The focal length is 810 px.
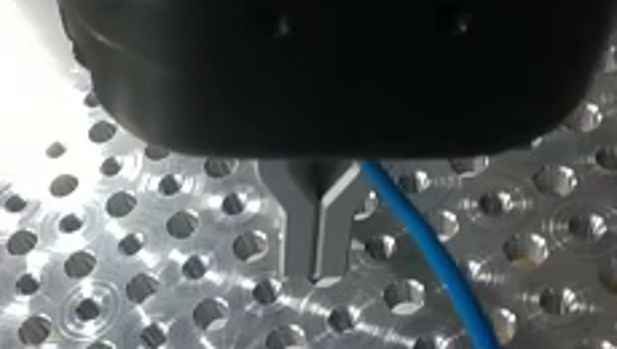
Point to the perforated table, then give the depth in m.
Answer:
[76,328], 0.193 m

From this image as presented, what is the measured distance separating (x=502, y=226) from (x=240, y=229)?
63mm

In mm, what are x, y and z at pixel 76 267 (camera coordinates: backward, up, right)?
(-204, -24, -59)

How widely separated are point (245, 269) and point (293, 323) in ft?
0.064

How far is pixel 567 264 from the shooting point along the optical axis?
0.588ft

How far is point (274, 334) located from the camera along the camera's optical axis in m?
0.183

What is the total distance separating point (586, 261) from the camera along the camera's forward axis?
179mm

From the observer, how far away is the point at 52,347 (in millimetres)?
191

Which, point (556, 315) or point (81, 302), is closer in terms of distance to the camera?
point (556, 315)

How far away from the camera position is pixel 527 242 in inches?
7.24

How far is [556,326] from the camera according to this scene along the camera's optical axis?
17.1cm

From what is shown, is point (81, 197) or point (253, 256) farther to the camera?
point (81, 197)

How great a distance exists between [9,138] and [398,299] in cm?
12.7

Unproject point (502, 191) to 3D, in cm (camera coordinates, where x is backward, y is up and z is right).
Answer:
(-19.3, -0.4, 4.5)

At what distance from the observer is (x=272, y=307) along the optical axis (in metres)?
0.187

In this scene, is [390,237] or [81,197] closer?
[390,237]

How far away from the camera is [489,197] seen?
19.3cm
